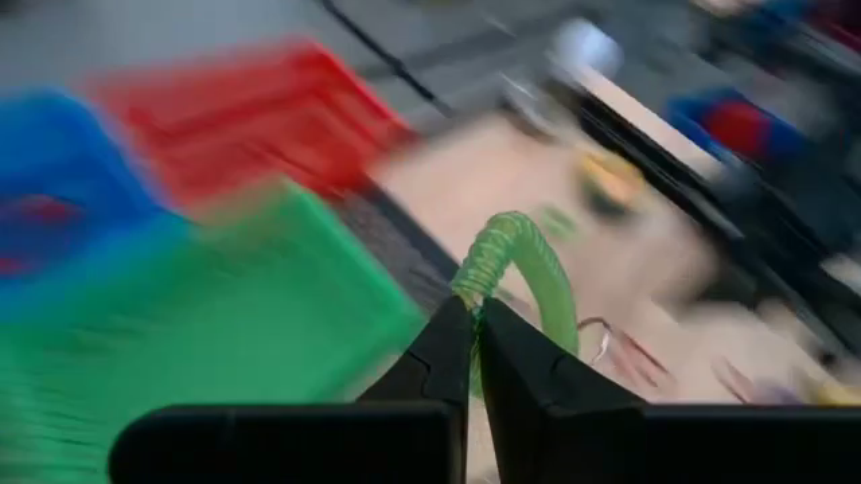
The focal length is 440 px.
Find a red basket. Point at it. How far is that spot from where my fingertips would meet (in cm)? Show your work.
Where the fingertips would meet: at (474, 322), depth ≈ 11.0 cm
Red basket: at (256, 113), depth ≈ 32.3 cm
Forward = object depth - fingertip depth = 32.3 - 11.0 = 21.3 cm
Right of the fingertips ≈ -14.2 cm
Down from the fingertips ≈ -11.8 cm
Distance = √(forward² + right² + down²) = √(21.3² + (-14.2)² + (-11.8)²) = 28.2 cm
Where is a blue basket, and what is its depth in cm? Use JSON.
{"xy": [76, 200], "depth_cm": 26.1}
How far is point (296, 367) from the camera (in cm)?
24.4
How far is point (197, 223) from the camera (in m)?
0.216
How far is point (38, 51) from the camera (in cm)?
156.6
